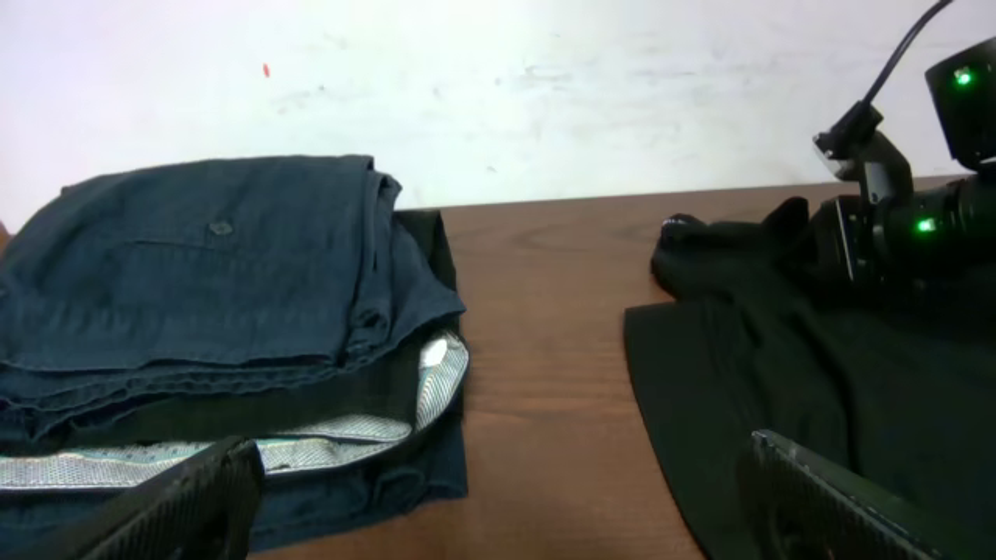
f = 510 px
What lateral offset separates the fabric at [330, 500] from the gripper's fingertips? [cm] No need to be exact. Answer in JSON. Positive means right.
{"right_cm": -9}
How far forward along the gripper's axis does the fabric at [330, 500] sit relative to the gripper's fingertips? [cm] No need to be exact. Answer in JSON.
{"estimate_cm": 11}
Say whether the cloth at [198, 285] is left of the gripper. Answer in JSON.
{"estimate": true}
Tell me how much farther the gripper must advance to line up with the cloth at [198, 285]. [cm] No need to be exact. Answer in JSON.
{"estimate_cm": 19}
